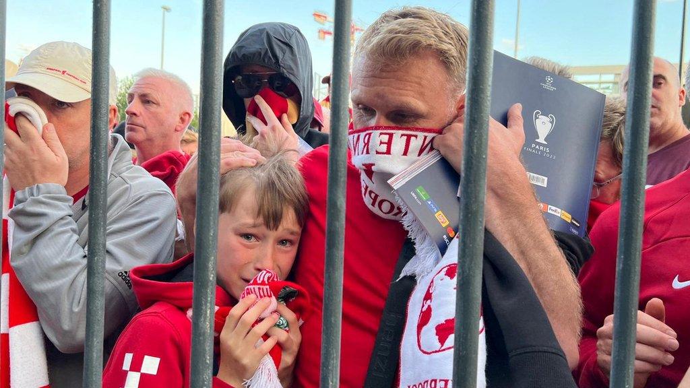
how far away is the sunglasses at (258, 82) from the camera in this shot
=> 236.6 cm
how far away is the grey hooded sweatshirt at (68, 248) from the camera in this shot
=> 181.5 cm
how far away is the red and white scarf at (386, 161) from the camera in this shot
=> 167.8 cm
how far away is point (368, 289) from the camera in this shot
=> 171.3 cm
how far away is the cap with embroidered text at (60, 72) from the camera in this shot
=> 207.5 cm
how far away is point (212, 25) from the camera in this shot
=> 123.9 cm
